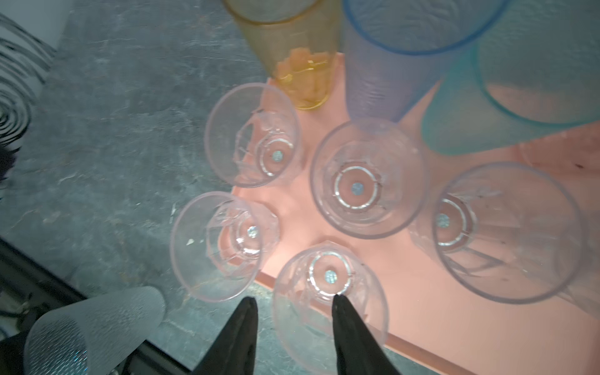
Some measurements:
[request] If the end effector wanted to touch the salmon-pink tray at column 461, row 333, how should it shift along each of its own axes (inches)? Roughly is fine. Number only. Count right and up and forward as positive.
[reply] [7, -5, 2]
